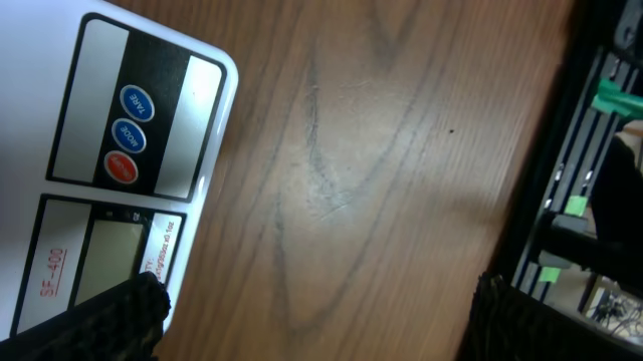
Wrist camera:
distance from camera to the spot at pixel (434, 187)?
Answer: 23.5 cm
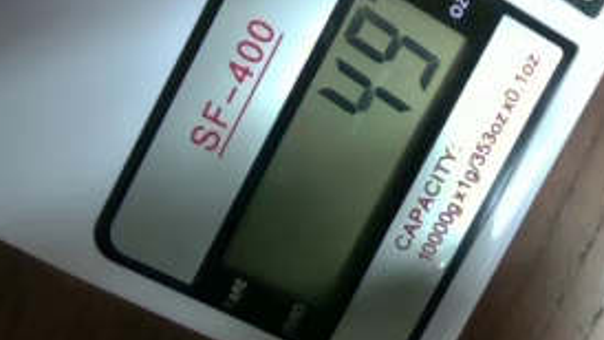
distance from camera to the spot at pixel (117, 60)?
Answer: 12.5 cm
